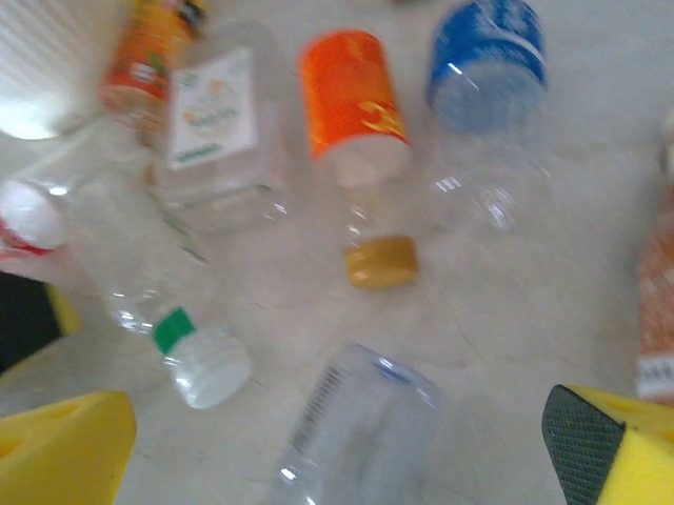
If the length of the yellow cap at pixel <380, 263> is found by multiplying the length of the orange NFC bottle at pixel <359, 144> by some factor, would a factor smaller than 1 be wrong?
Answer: No.
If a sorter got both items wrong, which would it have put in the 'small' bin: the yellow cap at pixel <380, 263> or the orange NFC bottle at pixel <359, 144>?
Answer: The orange NFC bottle.
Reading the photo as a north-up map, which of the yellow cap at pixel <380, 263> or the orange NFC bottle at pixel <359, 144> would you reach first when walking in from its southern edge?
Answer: The yellow cap.
